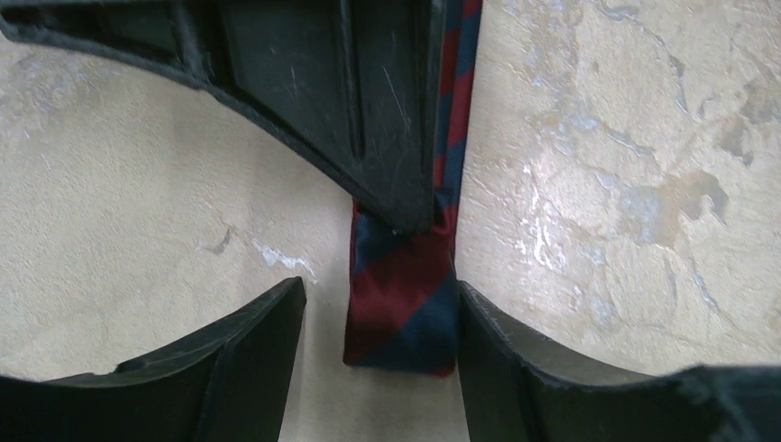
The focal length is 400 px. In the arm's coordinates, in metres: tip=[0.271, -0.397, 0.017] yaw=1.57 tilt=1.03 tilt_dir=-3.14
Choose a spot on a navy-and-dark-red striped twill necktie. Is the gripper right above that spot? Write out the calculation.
Navy-and-dark-red striped twill necktie: pixel (402, 313)
Spot straight below the gripper: (375, 288)
Offset right in the picture ≈ 0.010 m
Offset up in the picture ≈ -0.008 m
Picture right, in the arm's axes = (cos(yaw), sin(yaw)) = (cos(1.57), sin(1.57)) = (0.001, 1.000)
Picture up, in the arm's axes = (-sin(yaw), cos(yaw)) = (-1.000, 0.001)
Move = offset right · picture right + offset up · picture up = 0.010 · (0.001, 1.000) + (-0.008) · (-1.000, 0.001) = (0.008, 0.010) m
Target = tip + move = (0.271, -0.397) + (0.008, 0.010) = (0.279, -0.387) m
Length of the move = √(0.008² + 0.010²) = 0.013 m
Lined up (within 0.02 m)? 0.013 < 0.02, so yes
